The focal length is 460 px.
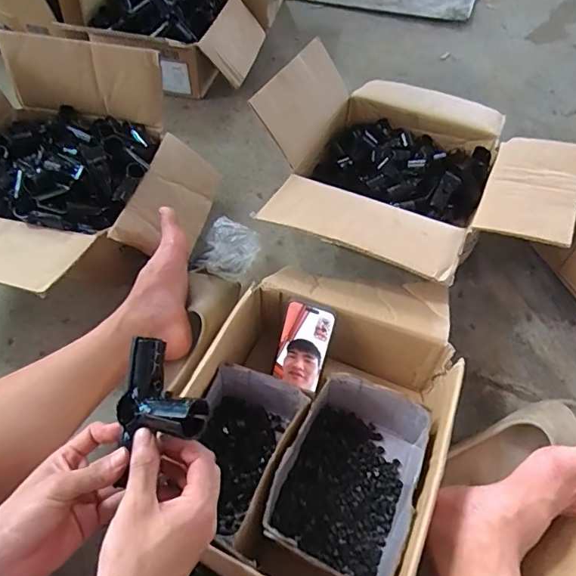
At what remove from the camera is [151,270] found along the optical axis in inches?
26.40

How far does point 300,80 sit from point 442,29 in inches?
31.68

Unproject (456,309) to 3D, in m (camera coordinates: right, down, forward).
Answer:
(0.284, 0.036, 0.782)

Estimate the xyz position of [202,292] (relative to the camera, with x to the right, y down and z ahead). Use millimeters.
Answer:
(-132, 6, 705)

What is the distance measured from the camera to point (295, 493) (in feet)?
1.91

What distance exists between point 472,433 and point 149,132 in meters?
0.74

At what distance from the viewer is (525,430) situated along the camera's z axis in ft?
1.94

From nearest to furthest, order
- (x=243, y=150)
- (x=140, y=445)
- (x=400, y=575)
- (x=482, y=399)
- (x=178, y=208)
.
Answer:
(x=140, y=445) < (x=400, y=575) < (x=482, y=399) < (x=178, y=208) < (x=243, y=150)

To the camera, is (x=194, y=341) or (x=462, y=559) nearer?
(x=462, y=559)

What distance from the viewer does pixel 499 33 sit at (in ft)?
4.45

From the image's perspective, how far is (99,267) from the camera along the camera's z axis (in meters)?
0.78

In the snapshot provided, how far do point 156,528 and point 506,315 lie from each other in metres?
0.66

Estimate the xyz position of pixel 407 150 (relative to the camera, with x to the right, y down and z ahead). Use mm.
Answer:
(233, -269, 887)

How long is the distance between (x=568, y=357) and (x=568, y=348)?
0.02m

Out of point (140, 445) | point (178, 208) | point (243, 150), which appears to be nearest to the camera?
point (140, 445)

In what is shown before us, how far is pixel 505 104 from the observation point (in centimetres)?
116.1

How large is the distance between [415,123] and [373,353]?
50.8 centimetres

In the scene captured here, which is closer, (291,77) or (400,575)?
(400,575)

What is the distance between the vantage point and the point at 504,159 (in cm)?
80.1

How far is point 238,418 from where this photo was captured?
0.67m

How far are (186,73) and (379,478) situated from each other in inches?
38.34

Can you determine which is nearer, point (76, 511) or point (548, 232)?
point (76, 511)

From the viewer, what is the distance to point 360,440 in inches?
25.26
